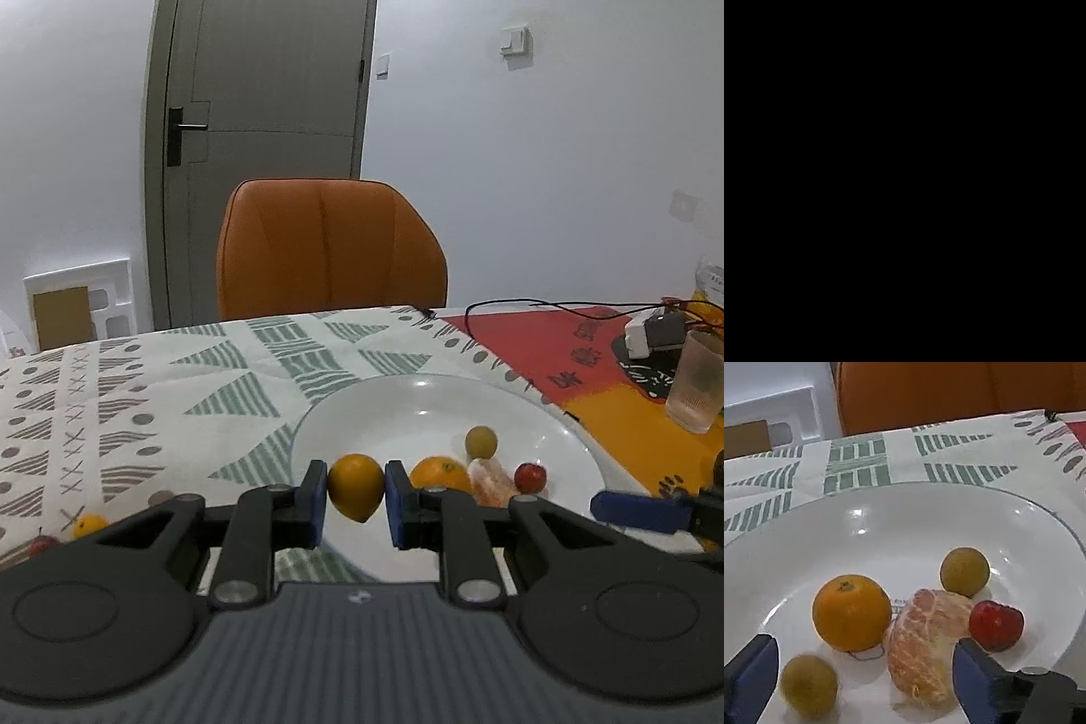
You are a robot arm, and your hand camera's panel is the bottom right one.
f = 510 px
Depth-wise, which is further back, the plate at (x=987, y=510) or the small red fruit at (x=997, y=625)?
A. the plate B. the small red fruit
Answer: A
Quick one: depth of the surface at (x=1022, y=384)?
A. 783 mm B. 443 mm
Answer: A
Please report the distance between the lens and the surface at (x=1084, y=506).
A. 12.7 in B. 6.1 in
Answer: A
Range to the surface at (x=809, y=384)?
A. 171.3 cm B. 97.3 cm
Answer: A
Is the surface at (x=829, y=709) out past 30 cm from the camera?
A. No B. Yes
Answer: A
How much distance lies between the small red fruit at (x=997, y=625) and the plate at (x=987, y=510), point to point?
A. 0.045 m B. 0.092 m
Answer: B
